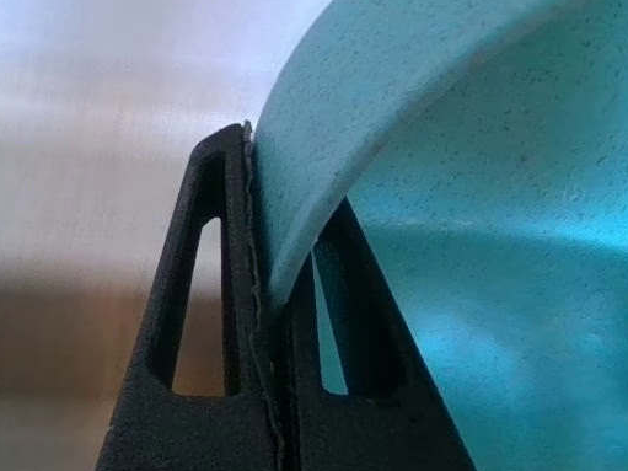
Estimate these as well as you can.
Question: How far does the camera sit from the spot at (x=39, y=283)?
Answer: 17.2 in.

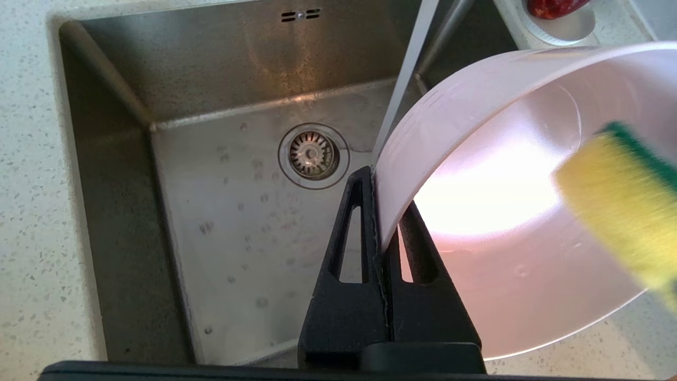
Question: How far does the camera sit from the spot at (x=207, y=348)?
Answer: 18.0 in.

